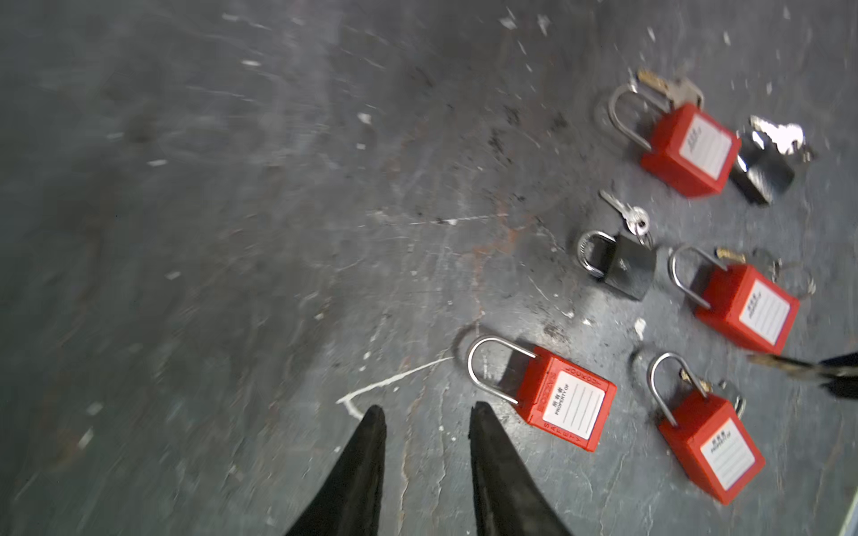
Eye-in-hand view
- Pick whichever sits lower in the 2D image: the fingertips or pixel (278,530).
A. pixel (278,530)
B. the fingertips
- A
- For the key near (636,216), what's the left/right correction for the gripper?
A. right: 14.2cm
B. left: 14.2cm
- A
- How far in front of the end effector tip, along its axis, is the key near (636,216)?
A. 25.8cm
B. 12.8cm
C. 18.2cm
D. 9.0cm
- B
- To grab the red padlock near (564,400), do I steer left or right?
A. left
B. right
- B
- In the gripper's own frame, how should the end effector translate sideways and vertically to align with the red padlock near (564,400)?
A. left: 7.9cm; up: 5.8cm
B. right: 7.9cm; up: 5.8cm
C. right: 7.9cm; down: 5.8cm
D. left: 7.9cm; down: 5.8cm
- C
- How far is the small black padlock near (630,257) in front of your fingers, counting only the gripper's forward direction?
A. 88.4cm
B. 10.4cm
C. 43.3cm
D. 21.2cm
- B
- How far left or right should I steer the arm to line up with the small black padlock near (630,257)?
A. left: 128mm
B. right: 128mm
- B
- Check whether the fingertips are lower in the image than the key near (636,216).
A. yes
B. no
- A
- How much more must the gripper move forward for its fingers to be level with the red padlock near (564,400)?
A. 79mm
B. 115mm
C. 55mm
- C
